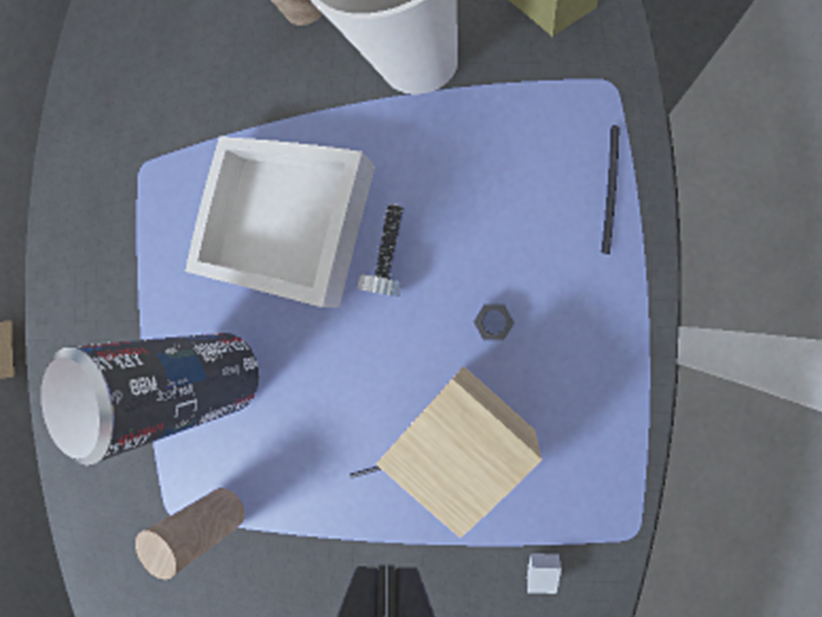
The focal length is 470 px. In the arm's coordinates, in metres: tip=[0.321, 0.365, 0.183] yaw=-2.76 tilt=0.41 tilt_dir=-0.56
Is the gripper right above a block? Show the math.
Block: pixel (462, 452)
Where the gripper would land: (444, 460)
Offset right in the picture: about 0.008 m
Offset up in the picture: about 0.004 m
Picture right, in the arm's axes = (cos(yaw), sin(yaw)) = (cos(-2.76), sin(-2.76)) = (-0.928, -0.372)
Picture up, in the arm's axes = (-sin(yaw), cos(yaw)) = (0.372, -0.928)
Move = offset right * picture right + offset up * picture up = 0.008 * (-0.928, -0.372) + 0.004 * (0.372, -0.928) = (-0.006, -0.007) m
New position = tip + move = (0.321, 0.365) + (-0.006, -0.007) = (0.315, 0.358) m
Length of the move = sqrt((-0.006)^2 + (-0.007)^2) = 0.009 m
Lined up (within 0.02 m)? 0.009 < 0.02, so yes
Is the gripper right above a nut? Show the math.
Nut: pixel (494, 336)
Where the gripper would land: (444, 460)
Offset right in the picture: about 0.020 m
Offset up in the picture: about 0.056 m
Picture right, in the arm's axes = (cos(yaw), sin(yaw)) = (cos(-2.76), sin(-2.76)) = (-0.928, -0.372)
Picture up, in the arm's axes = (-sin(yaw), cos(yaw)) = (0.372, -0.928)
Move = offset right * picture right + offset up * picture up = 0.020 * (-0.928, -0.372) + 0.056 * (0.372, -0.928) = (0.002, -0.059) m
New position = tip + move = (0.321, 0.365) + (0.002, -0.059) = (0.323, 0.306) m
Length of the move = sqrt(0.002^2 + (-0.059)^2) = 0.059 m
Lined up (within 0.02 m)? 0.059 >= 0.02, so no
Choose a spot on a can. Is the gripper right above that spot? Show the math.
Can: pixel (143, 391)
Where the gripper would land: (444, 460)
Offset right in the picture: about -0.124 m
Offset up in the picture: about 0.035 m
Picture right, in the arm's axes = (cos(yaw), sin(yaw)) = (cos(-2.76), sin(-2.76)) = (-0.928, -0.372)
Picture up, in the arm's axes = (-sin(yaw), cos(yaw)) = (0.372, -0.928)
Move = offset right * picture right + offset up * picture up = -0.124 * (-0.928, -0.372) + 0.035 * (0.372, -0.928) = (0.128, 0.014) m
New position = tip + move = (0.321, 0.365) + (0.128, 0.014) = (0.449, 0.379) m
Length of the move = sqrt(0.128^2 + 0.014^2) = 0.129 m
Lined up (within 0.02 m)? 0.129 >= 0.02, so no
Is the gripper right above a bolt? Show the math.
Bolt: pixel (386, 255)
Where the gripper would land: (444, 460)
Offset right in the picture: about -0.038 m
Offset up in the picture: about 0.098 m
Picture right, in the arm's axes = (cos(yaw), sin(yaw)) = (cos(-2.76), sin(-2.76)) = (-0.928, -0.372)
Picture up, in the arm's axes = (-sin(yaw), cos(yaw)) = (0.372, -0.928)
Move = offset right * picture right + offset up * picture up = -0.038 * (-0.928, -0.372) + 0.098 * (0.372, -0.928) = (0.072, -0.077) m
New position = tip + move = (0.321, 0.365) + (0.072, -0.077) = (0.393, 0.288) m
Length of the move = sqrt(0.072^2 + (-0.077)^2) = 0.105 m
Lined up (within 0.02 m)? 0.105 >= 0.02, so no
